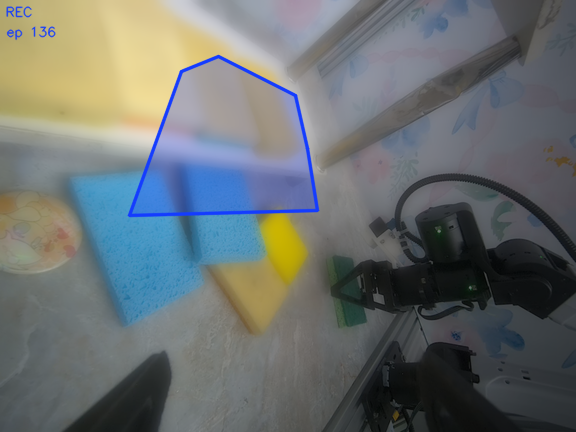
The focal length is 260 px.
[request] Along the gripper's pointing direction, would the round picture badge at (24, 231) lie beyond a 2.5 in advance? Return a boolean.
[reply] True
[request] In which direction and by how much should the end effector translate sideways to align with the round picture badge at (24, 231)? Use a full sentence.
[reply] Relative to the jaws, the side-to-side position of the round picture badge at (24, 231) is 7 in to the left.
